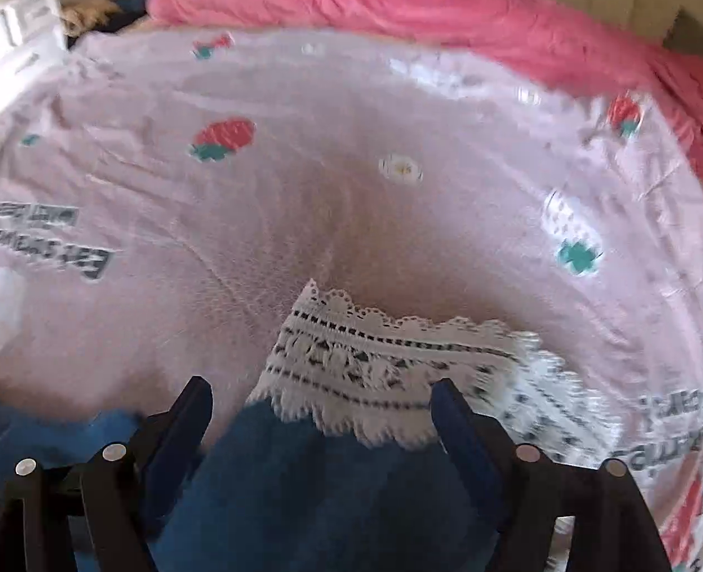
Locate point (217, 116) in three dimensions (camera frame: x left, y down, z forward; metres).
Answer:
(0.125, -0.163, 0.278)

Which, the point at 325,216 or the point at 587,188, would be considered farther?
the point at 587,188

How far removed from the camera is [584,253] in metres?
0.223

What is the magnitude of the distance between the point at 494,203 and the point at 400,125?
0.381 feet

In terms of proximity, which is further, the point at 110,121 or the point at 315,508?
the point at 110,121

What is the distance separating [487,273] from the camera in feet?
0.678

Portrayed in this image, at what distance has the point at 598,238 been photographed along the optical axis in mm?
231

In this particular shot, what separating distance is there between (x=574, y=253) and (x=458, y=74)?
0.953 feet

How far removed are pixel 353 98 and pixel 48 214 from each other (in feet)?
1.018

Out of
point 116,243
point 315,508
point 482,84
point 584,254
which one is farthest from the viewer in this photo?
point 482,84

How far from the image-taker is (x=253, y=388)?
0.515ft

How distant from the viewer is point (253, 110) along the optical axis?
0.937 feet

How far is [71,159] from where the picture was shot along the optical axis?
23.5cm

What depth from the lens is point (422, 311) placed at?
0.617 ft

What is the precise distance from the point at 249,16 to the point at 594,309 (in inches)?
27.42

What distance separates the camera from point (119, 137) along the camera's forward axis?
0.830 feet

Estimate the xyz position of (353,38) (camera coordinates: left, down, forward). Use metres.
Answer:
(-0.010, -0.348, 0.387)

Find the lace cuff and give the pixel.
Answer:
(381,369)
